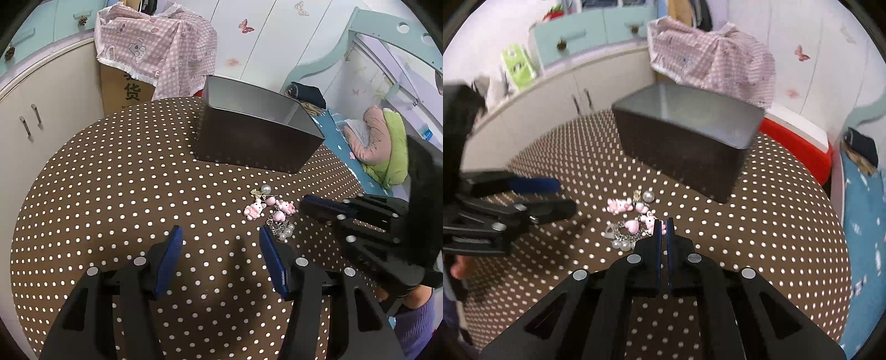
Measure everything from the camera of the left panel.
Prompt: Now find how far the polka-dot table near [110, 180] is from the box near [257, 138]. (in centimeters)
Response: Best guess: 15.6cm.

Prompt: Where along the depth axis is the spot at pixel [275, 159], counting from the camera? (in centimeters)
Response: 19.9cm from the camera.

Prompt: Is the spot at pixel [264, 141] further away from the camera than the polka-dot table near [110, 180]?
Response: Yep

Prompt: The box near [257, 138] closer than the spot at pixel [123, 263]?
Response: Nope

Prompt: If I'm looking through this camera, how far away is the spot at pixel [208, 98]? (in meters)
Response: Roughly 0.144m from the viewpoint.

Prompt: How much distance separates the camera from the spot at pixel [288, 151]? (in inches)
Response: It's roughly 7.4in from the lens.

